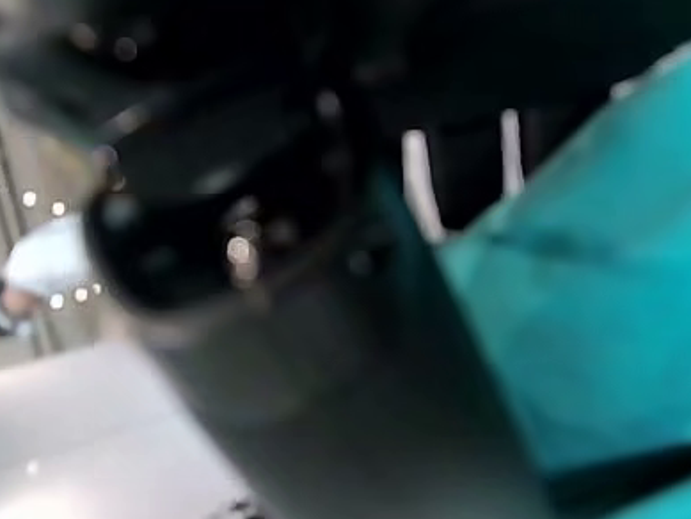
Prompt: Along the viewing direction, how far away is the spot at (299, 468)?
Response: 0.069 m.

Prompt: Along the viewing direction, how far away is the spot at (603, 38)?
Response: 0.062 m.

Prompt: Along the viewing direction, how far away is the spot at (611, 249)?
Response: 0.090 m.

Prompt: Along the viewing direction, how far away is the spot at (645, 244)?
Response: 0.090 m.

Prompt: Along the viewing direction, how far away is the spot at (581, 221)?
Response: 0.093 m.

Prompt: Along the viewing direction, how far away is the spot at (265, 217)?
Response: 0.060 m.

